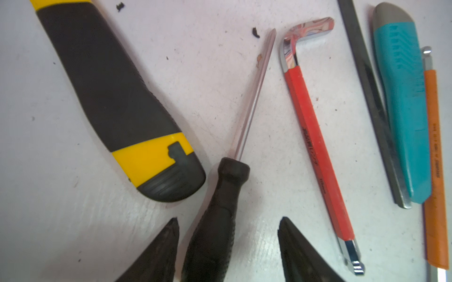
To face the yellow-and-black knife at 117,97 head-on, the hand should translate 2 inches left and 3 inches up.
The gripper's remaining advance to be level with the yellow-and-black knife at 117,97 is 1 inch.
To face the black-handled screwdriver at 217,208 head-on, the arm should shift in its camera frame up.
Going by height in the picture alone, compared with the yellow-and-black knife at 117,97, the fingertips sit lower.
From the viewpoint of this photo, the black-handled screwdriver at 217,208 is 4 inches away.
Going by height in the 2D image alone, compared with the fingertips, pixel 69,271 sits lower.
